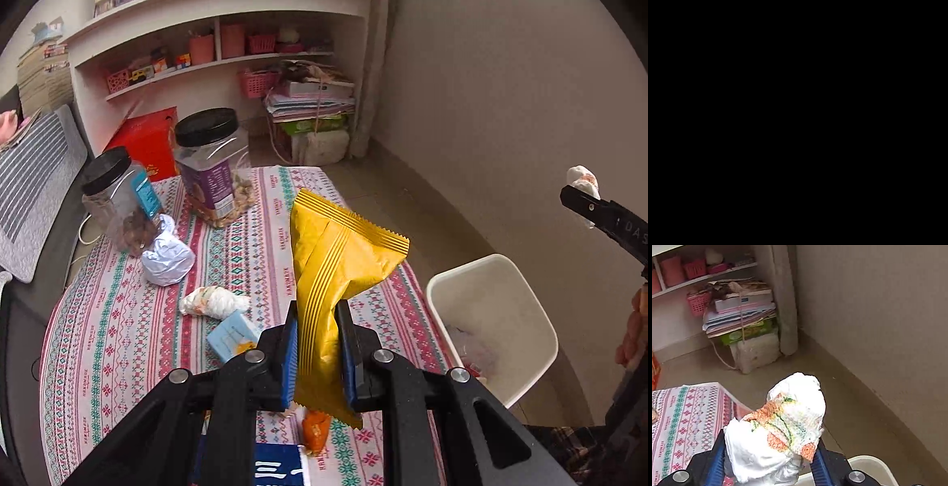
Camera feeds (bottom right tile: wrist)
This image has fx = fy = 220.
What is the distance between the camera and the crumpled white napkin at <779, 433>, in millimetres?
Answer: It's roughly 92 mm from the lens.
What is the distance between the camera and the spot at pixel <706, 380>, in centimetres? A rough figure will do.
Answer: It's 98 cm away.
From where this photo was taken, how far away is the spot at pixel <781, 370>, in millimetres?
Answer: Maybe 977 mm.
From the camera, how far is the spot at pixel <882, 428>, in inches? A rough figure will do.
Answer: It's 26 in away.
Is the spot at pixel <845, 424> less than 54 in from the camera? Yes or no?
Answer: Yes.
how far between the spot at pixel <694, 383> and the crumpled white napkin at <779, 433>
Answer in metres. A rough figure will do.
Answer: About 1.01 m.
